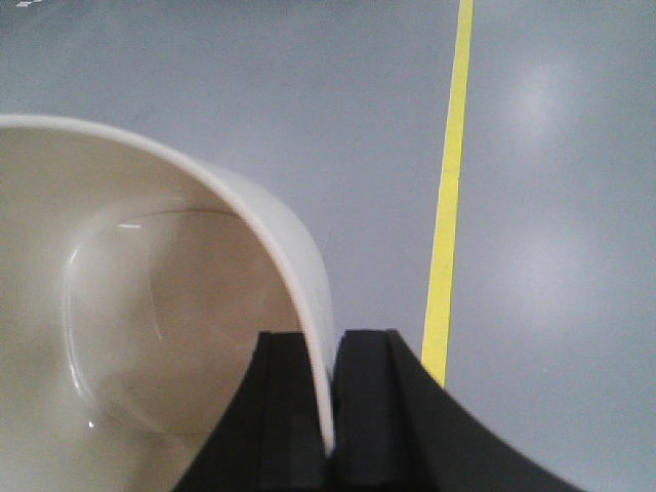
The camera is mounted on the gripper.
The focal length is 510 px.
1. Distance of the white bin located at (154, 308) from the lens, in inches? Reply in plain English.
Close to 7.3 inches.
2. Give me the depth of the surface at (363, 185). In inches, please. Reply in plain English.
Somewhere near 58.7 inches.
3. Can you see whether the surface at (164, 465) or the surface at (326, 112) is farther from the camera? Reply in plain English.
I'd go with the surface at (326, 112).
4. I want to know how far the surface at (134, 281) is from the camera. In inches, please. Reply in plain English.
7.1 inches from the camera.
5. Please determine whether the surface at (211, 65) is closer to the camera than the surface at (189, 353). Yes or no?
No.
